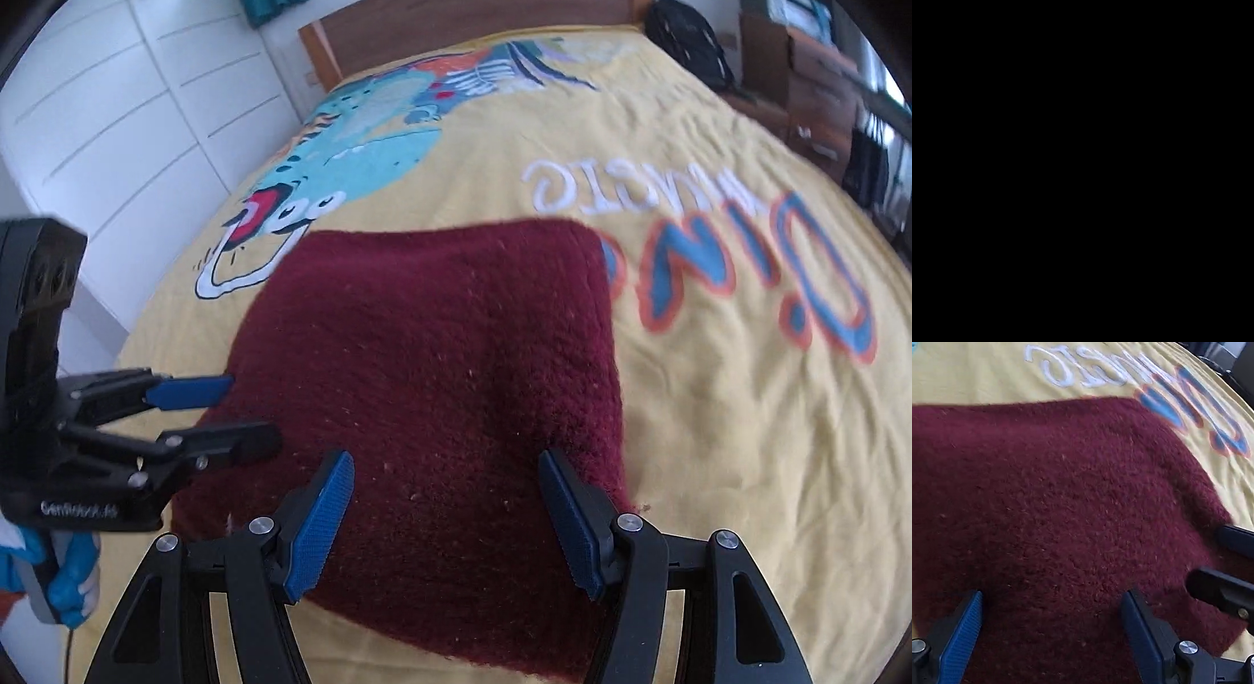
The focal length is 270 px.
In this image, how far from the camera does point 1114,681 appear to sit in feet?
0.35

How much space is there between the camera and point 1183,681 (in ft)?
0.21

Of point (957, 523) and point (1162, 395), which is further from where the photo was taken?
point (1162, 395)

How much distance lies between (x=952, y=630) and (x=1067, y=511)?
84mm

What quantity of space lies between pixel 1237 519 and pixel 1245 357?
1.00 m

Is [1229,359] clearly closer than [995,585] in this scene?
No

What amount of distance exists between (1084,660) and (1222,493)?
0.27 metres

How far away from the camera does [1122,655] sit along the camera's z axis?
0.11 metres

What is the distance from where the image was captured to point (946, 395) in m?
0.25

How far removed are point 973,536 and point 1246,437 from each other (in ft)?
1.60

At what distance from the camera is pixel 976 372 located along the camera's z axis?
282 millimetres

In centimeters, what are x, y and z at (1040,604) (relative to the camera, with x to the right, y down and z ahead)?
(-1.9, 4.2, 11.5)

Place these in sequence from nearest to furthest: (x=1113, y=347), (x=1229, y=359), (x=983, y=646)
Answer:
(x=983, y=646), (x=1113, y=347), (x=1229, y=359)

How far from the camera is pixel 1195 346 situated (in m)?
1.35

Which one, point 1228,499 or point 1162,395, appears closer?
point 1228,499

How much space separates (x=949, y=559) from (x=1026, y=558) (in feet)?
0.13

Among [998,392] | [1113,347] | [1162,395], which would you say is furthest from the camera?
[1113,347]

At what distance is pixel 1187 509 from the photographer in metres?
0.17

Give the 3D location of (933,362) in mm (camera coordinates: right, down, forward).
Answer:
(-195, -210, 275)

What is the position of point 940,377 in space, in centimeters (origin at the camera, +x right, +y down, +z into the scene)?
(-17.0, -17.0, 26.1)

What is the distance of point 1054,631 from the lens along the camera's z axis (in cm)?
11.2

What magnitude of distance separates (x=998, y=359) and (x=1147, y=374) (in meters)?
0.24

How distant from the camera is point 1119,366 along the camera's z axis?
1.267 feet
